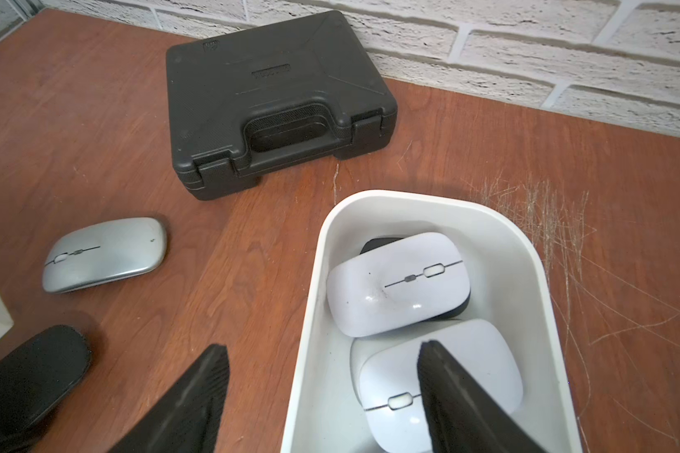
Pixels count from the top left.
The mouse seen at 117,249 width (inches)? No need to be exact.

2in

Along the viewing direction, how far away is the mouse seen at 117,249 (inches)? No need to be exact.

10in

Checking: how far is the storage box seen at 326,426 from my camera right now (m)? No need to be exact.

0.21m

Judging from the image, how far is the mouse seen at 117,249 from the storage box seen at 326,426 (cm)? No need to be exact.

24cm

